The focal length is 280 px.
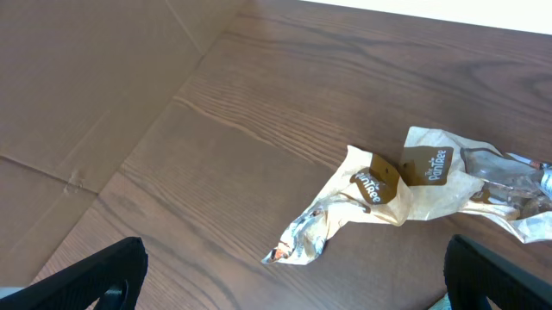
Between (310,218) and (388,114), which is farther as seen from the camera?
(388,114)

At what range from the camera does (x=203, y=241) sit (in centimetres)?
45.8

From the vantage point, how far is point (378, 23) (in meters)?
0.547

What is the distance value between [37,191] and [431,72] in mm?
703

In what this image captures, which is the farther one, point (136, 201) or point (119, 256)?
point (136, 201)

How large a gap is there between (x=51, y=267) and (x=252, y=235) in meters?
0.412

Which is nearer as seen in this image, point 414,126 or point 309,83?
point 414,126

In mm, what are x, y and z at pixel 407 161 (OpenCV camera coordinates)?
(184, 9, 397)

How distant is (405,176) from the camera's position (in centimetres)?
38.4

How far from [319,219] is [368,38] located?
374mm

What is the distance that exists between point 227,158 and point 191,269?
19.5 cm

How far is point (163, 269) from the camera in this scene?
0.457 meters

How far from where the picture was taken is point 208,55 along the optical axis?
656mm

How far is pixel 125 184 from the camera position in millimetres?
560

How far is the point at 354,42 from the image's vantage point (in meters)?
0.544

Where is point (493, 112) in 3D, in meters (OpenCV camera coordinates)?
(0.319, -0.064, 0.410)

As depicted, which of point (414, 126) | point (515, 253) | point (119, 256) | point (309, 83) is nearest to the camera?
point (119, 256)

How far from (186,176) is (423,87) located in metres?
0.444

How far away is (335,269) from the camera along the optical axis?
0.382 meters

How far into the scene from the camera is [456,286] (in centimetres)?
8.8

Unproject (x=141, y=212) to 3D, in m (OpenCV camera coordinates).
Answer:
(-0.255, 0.106, 0.519)

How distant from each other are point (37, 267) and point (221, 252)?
383 millimetres

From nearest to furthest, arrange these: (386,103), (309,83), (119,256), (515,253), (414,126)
1. (119,256)
2. (515,253)
3. (414,126)
4. (386,103)
5. (309,83)
